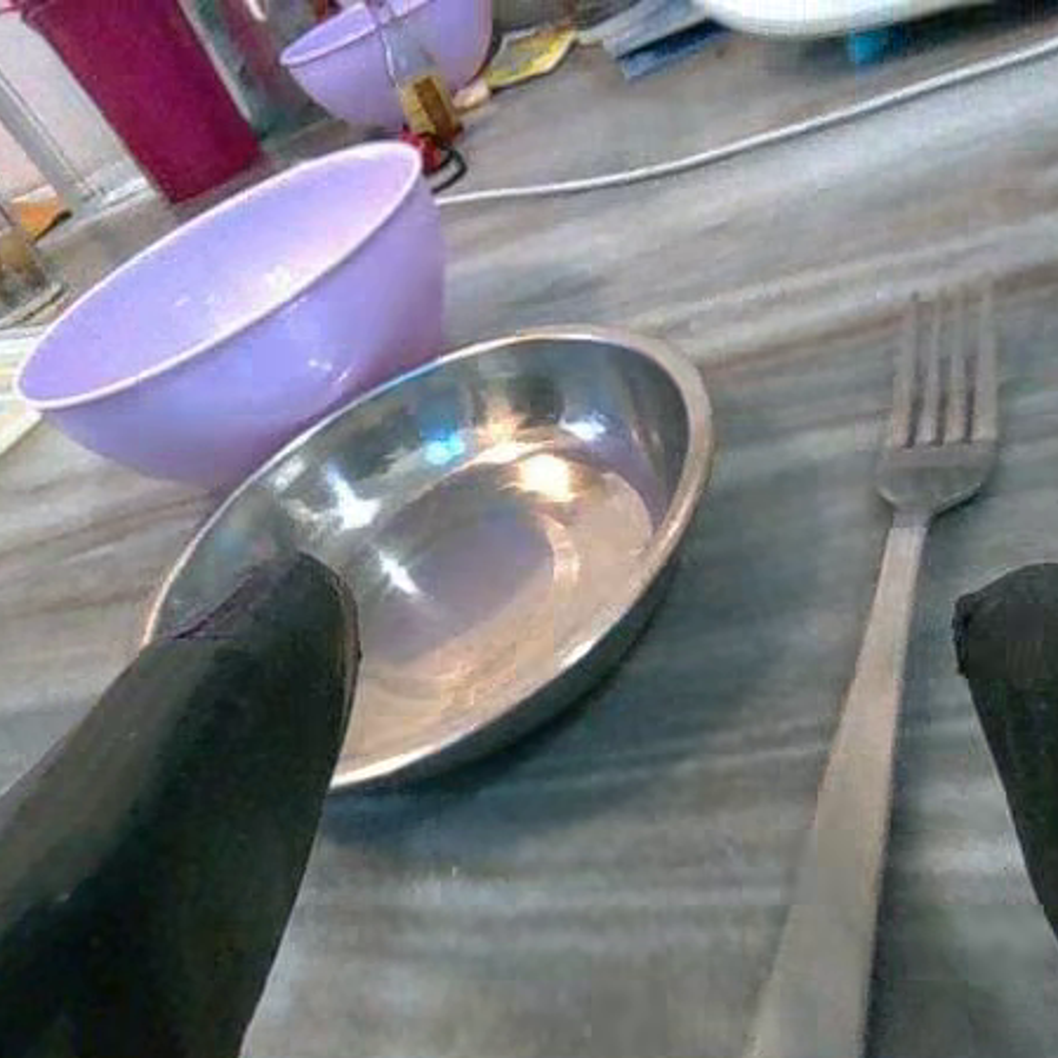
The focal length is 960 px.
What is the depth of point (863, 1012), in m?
0.125
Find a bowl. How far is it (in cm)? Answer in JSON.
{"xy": [295, 295], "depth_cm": 23.8}
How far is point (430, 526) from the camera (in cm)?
24.6
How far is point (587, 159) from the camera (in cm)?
41.1
